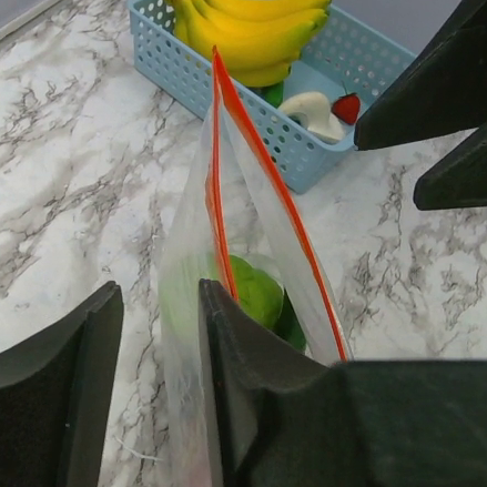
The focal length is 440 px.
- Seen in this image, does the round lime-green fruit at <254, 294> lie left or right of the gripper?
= right
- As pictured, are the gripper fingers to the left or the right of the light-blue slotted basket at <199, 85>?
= left
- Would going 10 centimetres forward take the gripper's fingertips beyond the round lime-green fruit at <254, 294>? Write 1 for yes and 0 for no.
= 1
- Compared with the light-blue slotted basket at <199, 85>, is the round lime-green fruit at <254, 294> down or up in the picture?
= down
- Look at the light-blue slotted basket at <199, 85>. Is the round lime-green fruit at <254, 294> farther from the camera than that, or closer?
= closer
